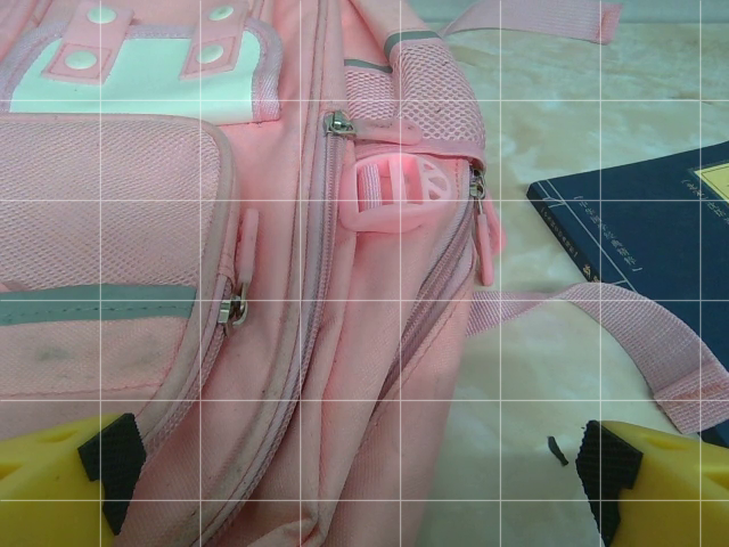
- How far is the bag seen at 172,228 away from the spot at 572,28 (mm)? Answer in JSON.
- {"result_mm": 358}
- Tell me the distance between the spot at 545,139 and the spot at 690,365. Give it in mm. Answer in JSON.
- {"result_mm": 157}
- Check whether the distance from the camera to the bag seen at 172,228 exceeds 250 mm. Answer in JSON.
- {"result": false}
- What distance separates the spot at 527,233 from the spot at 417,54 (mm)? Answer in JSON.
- {"result_mm": 103}
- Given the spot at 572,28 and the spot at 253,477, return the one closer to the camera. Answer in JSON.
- {"result": "spot at 253,477"}
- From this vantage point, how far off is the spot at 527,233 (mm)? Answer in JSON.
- {"result_mm": 219}
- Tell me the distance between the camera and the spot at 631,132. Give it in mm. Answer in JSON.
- {"result_mm": 273}
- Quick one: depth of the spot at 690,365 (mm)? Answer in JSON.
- {"result_mm": 159}
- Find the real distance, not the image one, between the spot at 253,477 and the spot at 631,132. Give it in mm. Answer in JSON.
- {"result_mm": 289}
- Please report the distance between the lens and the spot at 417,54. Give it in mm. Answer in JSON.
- {"result_mm": 220}
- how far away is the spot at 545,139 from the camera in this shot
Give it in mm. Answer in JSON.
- {"result_mm": 267}
